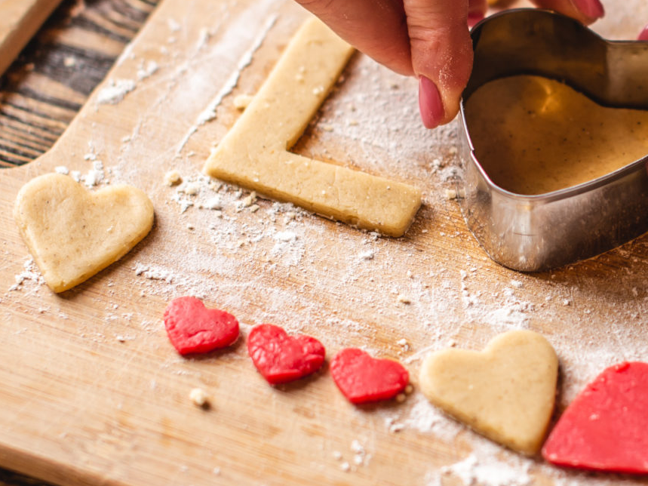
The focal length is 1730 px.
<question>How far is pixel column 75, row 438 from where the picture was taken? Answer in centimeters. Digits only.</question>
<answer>46.2</answer>
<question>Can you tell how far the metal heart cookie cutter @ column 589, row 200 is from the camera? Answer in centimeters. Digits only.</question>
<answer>48.7</answer>
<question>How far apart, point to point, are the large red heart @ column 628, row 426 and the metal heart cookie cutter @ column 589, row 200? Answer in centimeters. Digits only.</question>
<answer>6.5</answer>
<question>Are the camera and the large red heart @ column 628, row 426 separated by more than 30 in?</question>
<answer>Nope.</answer>
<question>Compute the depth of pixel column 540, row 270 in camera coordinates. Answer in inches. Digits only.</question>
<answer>19.8</answer>
